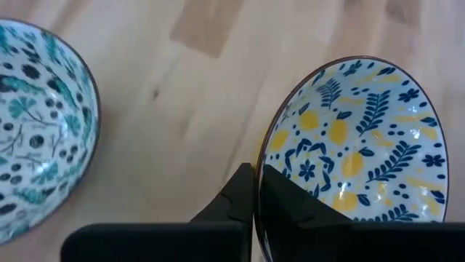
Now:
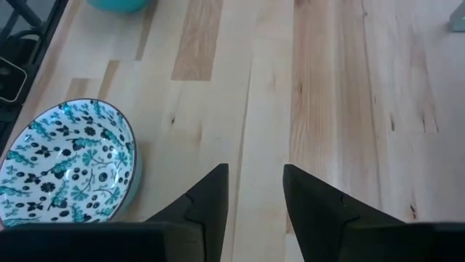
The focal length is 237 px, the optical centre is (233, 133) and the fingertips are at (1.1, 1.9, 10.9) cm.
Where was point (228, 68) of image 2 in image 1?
[244, 49]
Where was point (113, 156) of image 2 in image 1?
[60, 117]
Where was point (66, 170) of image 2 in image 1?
out of view
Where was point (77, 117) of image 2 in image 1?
[13, 47]
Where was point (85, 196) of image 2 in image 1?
[1, 161]
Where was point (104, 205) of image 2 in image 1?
[28, 183]
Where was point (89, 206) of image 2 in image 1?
[4, 178]
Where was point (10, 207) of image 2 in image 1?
out of view
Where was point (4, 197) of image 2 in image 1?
out of view
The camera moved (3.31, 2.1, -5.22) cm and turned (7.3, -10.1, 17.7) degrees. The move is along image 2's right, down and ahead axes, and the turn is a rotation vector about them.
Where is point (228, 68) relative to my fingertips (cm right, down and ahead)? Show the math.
Same point in image 1: (244, 49)
Lens distortion: small
With the camera's turn undone = (244, 49) rotated by (-7.3, 10.1, -17.7) degrees = (264, 75)
Disparity in x = 264 − 228 = 36 px
Pixels from centre = 264 − 233 = 31 px
Depth = (focal length × move right − pixels from centre × move ahead) ÷ disparity = (237 × 3.31 − 31 × (-5.22)) ÷ 36 = (784.47 − (-161.82)) ÷ 36 = 946.29 ÷ 36 = 26.3 cm
Right of the camera = (x − centre x) × depth ÷ focal length = (228 − 233) × 26.3 ÷ 237 = -0.6 cm
Down from the camera = (y − centre y) × depth ÷ focal length = (68 − 133) × 26.3 ÷ 237 = -7.2 cm
From the fingertips = (right, down, depth) − fingertips = (-0.6, -7.2, 26.3) − (1.1, 1.9, 10.9) = (-1.7, -9.1, 15.4) cm
If I closed now, would that point be between the fingertips? no
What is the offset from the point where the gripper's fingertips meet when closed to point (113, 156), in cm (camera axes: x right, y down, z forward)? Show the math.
Same point in image 1: (60, 117)
Lens distortion: small
With the camera's turn undone = (60, 117) rotated by (-7.3, 10.1, -17.7) degrees = (122, 190)
Disparity in y = 190 − 156 = 34 px
Pixels from centre = 190 − 133 = 57 px
Depth = (focal length × move down − pixels from centre × move ahead) ÷ disparity = (237 × 2.1 − 57 × (-5.22)) ÷ 34 = (497.7 − (-297.54)) ÷ 34 = 795.24 ÷ 34 = 23.4 cm
Right of the camera ≈ -12.0 cm
Down from the camera ≈ 2.4 cm
From the fingertips = (right, down, depth) − fingertips = (-12.0, 2.4, 23.4) − (1.1, 1.9, 10.9) = (-13.1, 0.5, 12.5) cm
If I closed now, would that point be between the fingertips? no
